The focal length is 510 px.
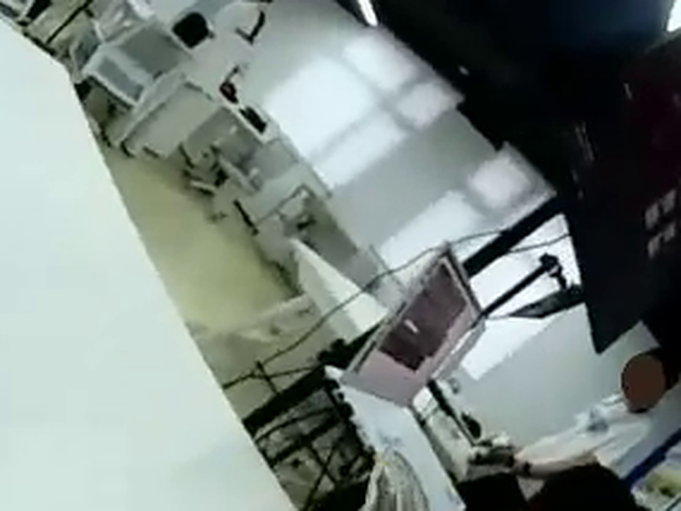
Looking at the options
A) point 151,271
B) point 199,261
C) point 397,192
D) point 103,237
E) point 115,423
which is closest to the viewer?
point 115,423

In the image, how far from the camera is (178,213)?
3539 mm

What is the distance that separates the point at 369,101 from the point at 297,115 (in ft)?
2.478

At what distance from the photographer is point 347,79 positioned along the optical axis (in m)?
5.184

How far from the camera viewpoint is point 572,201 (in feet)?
2.024

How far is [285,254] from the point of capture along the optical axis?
15.551 ft

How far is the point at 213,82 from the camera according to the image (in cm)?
323.6

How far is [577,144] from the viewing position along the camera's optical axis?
1.829 ft

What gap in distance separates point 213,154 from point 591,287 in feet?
13.087

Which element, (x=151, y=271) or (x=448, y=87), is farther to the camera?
(x=448, y=87)

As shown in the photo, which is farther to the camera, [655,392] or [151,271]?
[655,392]

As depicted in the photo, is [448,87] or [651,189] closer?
[651,189]

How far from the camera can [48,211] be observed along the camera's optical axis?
51.9 centimetres

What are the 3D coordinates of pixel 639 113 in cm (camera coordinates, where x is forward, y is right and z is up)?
(56.4, 38.7, 19.8)

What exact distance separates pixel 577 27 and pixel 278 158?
2998 mm

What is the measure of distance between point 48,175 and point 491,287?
4.144 metres

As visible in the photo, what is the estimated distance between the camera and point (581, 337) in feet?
13.264

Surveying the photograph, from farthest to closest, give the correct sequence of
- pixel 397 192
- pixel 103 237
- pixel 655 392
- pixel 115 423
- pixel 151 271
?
pixel 397 192, pixel 655 392, pixel 151 271, pixel 103 237, pixel 115 423

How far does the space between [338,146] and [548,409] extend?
3.186 m

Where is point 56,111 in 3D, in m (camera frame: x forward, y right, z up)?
(0.719, -0.469, 0.250)

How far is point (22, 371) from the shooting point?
1.075ft

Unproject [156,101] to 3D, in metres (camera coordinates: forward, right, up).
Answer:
(3.090, -1.213, 1.038)

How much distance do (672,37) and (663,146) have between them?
17.0cm
